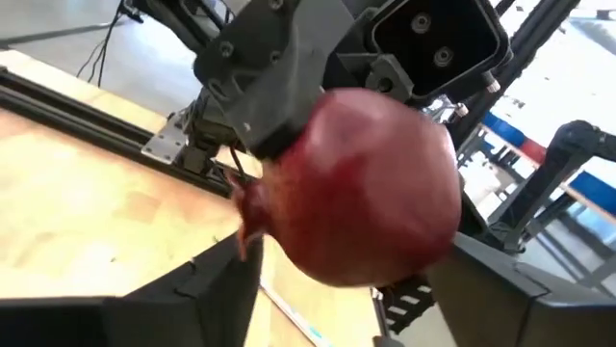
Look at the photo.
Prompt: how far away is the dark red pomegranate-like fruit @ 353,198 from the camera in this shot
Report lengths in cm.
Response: 7.2

